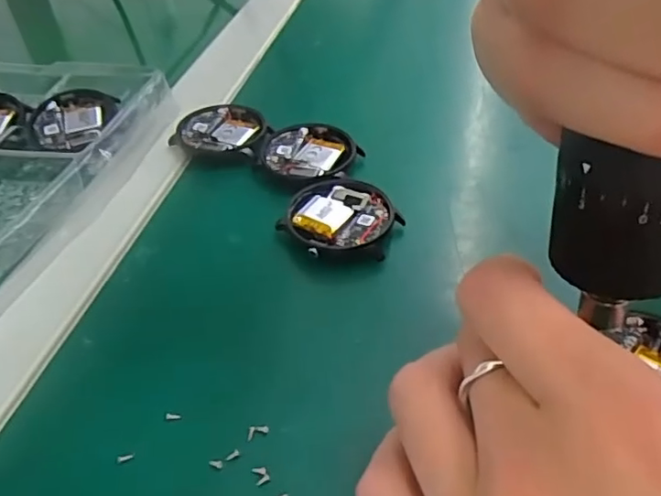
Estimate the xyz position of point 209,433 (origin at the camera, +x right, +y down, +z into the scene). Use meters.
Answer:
(-0.038, 0.058, 0.176)

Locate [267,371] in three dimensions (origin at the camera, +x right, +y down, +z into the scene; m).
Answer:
(-0.022, 0.043, 0.197)

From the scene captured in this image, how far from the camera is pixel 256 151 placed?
0.278 m

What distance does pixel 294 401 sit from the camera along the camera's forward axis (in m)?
0.187

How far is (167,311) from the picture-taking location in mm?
215

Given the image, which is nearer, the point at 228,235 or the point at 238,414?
the point at 238,414

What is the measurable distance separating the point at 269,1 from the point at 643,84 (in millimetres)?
412

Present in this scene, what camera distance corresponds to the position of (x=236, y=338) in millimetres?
207

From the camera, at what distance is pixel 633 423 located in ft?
0.305

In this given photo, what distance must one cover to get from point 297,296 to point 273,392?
0.045 meters

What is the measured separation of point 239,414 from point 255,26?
329 mm

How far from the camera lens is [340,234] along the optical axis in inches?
9.09

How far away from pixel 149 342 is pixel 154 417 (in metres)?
0.032

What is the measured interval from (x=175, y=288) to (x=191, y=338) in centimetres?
2.8

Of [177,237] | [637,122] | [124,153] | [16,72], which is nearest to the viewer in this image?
[637,122]

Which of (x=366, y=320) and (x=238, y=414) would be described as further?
(x=366, y=320)

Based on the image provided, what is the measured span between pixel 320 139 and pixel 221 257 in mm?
83

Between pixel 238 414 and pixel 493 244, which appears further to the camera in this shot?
pixel 493 244

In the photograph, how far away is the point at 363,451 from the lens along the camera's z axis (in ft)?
0.579

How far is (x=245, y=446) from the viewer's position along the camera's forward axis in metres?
0.173

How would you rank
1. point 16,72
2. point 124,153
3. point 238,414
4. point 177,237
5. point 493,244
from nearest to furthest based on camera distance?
point 238,414
point 177,237
point 124,153
point 16,72
point 493,244

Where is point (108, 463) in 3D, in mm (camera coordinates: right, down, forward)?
(-67, 65, 170)

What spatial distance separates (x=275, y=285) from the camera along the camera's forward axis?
0.741 ft
